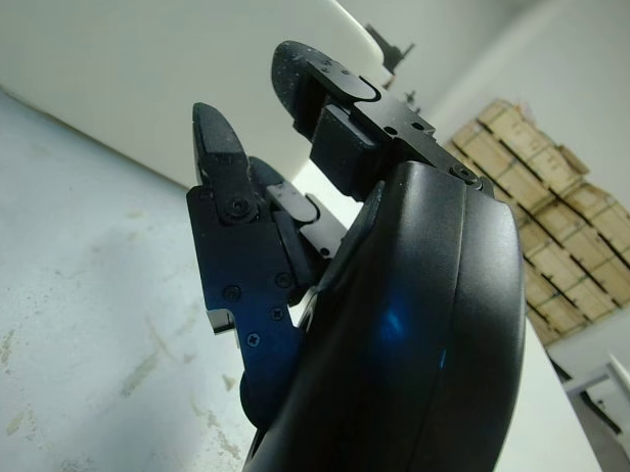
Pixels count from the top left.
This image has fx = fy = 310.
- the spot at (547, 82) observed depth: 270.2 cm
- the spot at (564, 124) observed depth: 263.4 cm
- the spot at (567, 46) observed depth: 262.2 cm
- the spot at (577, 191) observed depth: 250.5 cm
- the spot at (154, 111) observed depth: 19.3 cm
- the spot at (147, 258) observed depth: 17.3 cm
